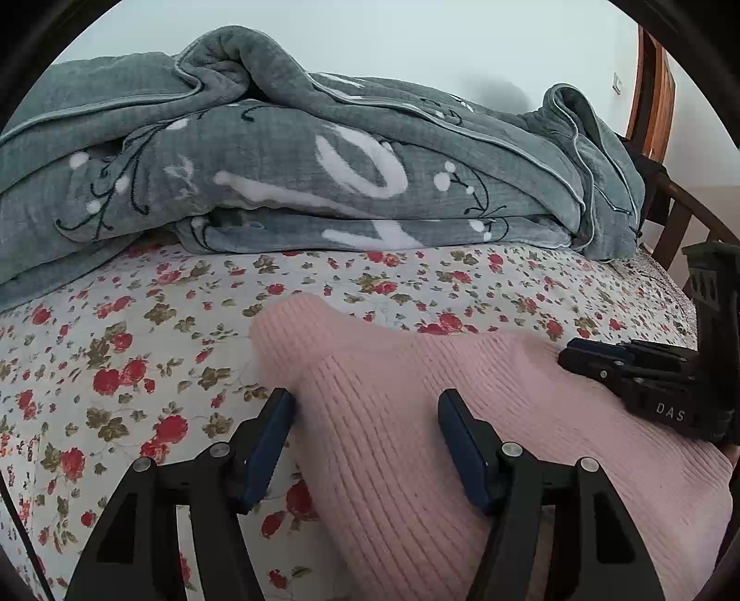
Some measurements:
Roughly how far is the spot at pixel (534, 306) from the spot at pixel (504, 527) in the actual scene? 26.1 centimetres
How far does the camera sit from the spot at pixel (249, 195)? 20.2 centimetres
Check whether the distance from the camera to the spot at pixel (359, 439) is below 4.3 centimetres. no
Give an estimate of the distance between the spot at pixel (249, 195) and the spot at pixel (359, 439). 20.1 centimetres
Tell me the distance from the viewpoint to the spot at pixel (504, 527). 4.5 centimetres
